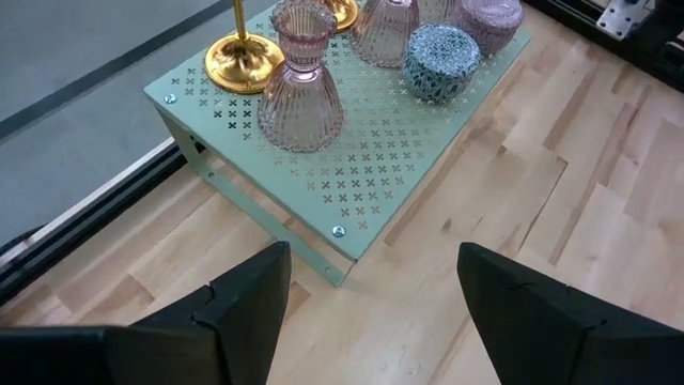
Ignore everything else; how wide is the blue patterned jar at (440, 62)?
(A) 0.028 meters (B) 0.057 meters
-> (B)
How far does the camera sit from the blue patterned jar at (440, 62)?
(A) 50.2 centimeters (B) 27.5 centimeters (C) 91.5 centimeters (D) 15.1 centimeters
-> (B)
